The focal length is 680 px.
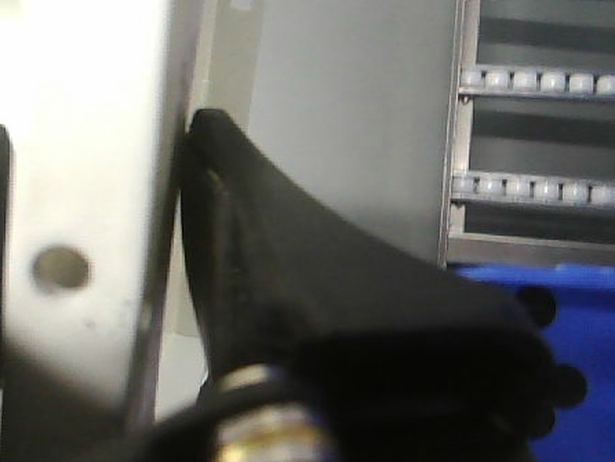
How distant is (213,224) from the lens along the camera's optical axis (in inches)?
3.83

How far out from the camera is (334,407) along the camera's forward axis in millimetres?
61

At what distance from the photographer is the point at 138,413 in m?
0.096

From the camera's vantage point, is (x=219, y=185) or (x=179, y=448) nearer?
(x=179, y=448)

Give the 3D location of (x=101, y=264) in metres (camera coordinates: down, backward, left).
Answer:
(0.004, -0.086, 0.026)

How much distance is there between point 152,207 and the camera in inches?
3.49

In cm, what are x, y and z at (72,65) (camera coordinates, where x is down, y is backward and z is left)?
(-2.1, -8.5, 3.0)

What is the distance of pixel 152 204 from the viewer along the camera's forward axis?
0.089m

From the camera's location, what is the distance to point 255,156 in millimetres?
104

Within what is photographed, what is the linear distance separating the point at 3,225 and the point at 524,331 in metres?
0.070

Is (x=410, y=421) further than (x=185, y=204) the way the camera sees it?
No

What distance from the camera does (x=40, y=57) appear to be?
0.275 ft

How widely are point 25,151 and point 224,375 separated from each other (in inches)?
1.50

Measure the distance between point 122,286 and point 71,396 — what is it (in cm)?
1.7

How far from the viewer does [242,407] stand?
2.22 inches

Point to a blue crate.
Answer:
(583,334)

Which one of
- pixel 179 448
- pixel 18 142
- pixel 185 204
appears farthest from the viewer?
pixel 185 204
